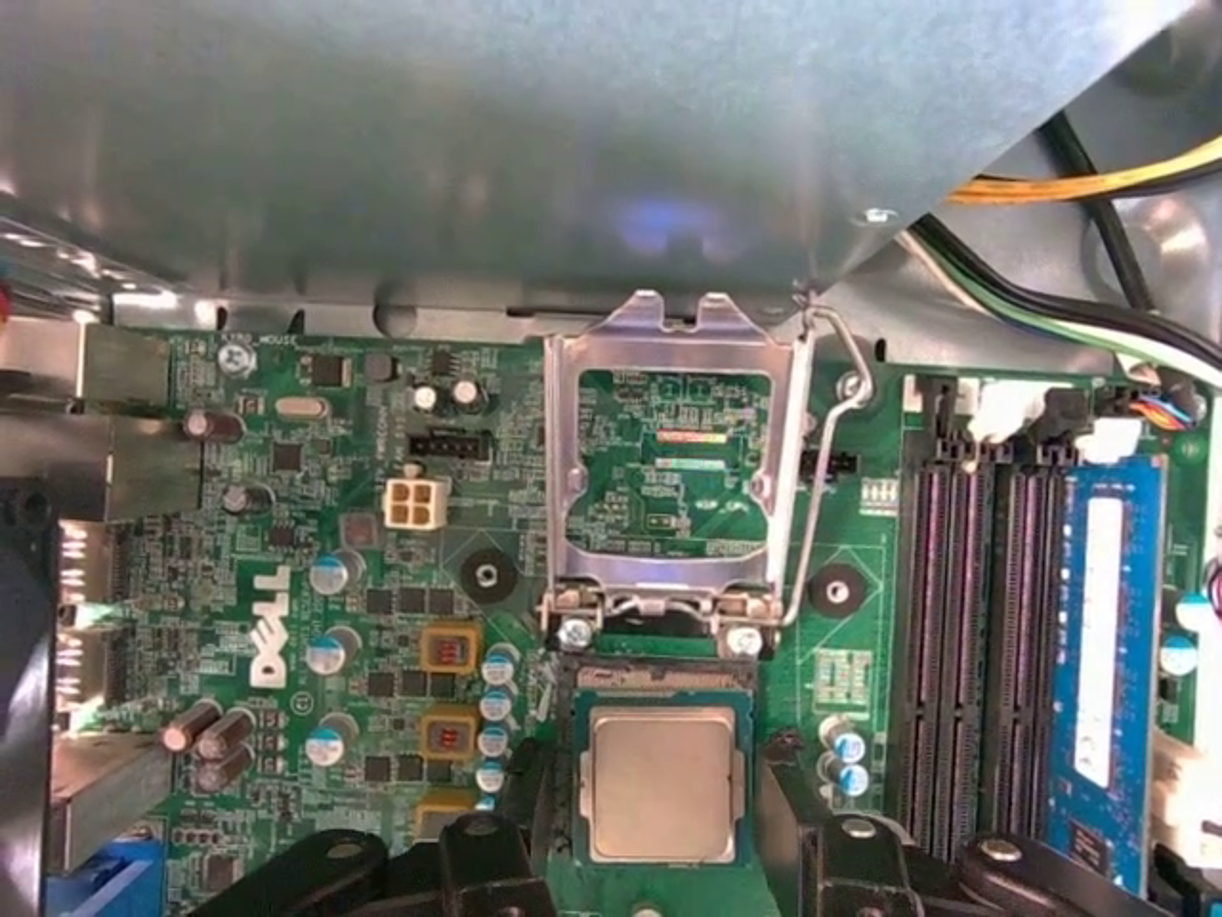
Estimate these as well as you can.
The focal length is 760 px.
Prompt: How broad is the small square silvery-grey cpu?
Response: Probably around 0.029 metres.

Prompt: How far is the green motherboard at pixel (x=871, y=660) located from the small square silvery-grey cpu at pixel (x=659, y=786)?
Response: Roughly 0.053 metres.

